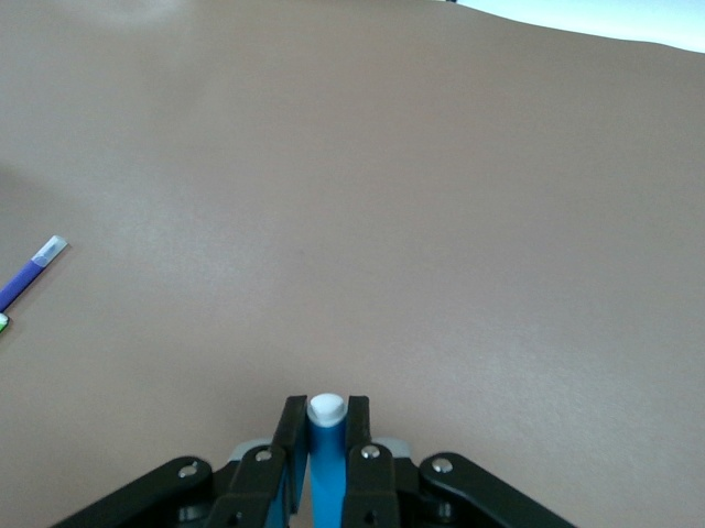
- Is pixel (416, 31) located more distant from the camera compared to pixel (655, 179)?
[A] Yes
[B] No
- A
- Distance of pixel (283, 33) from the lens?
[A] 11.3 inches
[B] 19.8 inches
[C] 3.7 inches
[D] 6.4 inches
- B
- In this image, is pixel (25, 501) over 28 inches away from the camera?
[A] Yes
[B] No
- B
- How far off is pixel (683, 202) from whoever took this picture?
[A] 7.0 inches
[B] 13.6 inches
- B
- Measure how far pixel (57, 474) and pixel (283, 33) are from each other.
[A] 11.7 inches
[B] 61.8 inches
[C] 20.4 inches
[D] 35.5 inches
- C
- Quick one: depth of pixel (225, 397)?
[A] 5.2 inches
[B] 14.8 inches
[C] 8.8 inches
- B
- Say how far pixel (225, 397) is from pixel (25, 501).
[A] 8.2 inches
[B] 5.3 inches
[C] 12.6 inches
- A
